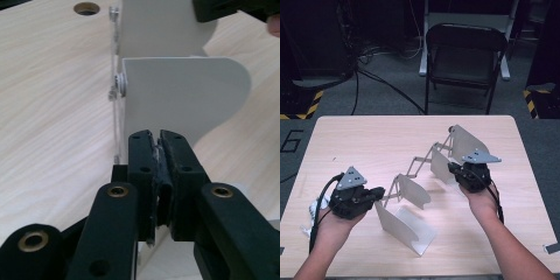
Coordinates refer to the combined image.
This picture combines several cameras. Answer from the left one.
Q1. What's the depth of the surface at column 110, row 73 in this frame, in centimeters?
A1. 37.6 centimeters

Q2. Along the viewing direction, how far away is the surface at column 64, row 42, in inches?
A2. 16.1 inches

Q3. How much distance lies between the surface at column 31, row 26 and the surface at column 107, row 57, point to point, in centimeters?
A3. 15.5 centimeters

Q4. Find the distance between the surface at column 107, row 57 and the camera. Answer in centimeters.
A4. 39.6 centimeters

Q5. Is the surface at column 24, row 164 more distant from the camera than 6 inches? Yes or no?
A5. yes

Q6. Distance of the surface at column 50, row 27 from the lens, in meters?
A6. 0.429 meters

